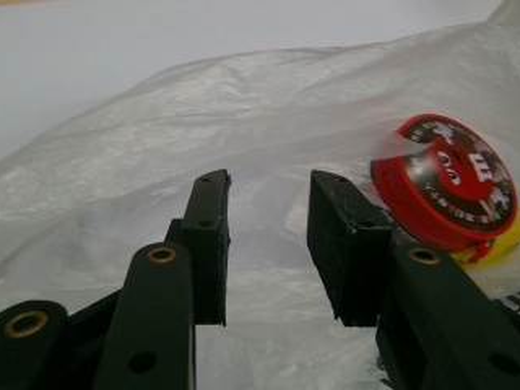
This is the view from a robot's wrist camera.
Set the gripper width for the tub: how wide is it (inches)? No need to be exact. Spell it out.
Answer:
Two inches.
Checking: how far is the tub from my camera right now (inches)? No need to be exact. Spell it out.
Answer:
Six inches.
